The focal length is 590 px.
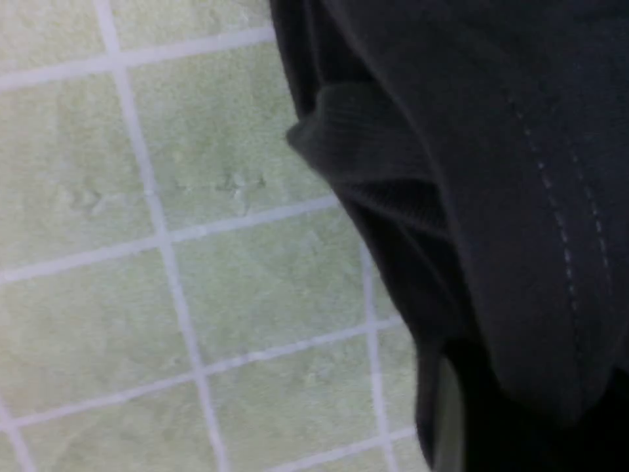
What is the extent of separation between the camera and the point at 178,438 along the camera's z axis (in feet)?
0.518

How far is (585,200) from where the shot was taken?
78 mm

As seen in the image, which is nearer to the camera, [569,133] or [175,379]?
[569,133]

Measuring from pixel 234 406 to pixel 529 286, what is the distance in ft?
0.339

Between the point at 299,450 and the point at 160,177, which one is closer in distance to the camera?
the point at 160,177

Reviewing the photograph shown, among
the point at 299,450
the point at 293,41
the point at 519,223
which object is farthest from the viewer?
the point at 299,450

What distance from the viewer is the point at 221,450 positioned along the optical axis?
0.164m

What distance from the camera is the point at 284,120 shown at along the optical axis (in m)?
0.132

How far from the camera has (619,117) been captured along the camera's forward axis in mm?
84

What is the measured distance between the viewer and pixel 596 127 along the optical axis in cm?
8.2

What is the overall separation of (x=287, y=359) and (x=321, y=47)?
0.082m

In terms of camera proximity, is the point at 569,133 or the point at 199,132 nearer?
the point at 569,133

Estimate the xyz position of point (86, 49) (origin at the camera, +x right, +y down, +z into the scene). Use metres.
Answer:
(-0.044, -0.036, 0.113)

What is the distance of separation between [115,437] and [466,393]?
0.100 meters

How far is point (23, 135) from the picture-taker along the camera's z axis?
0.115 m

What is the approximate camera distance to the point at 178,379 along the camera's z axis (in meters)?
0.150

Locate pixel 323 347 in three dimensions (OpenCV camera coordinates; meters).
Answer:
(0.002, 0.030, 0.160)

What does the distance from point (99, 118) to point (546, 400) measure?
0.313ft

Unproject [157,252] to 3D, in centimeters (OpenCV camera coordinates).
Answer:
(-3.6, 0.4, 13.4)

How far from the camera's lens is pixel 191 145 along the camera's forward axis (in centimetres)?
12.8

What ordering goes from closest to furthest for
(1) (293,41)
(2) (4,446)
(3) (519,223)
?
(3) (519,223)
(1) (293,41)
(2) (4,446)

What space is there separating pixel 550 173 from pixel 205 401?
4.37 inches
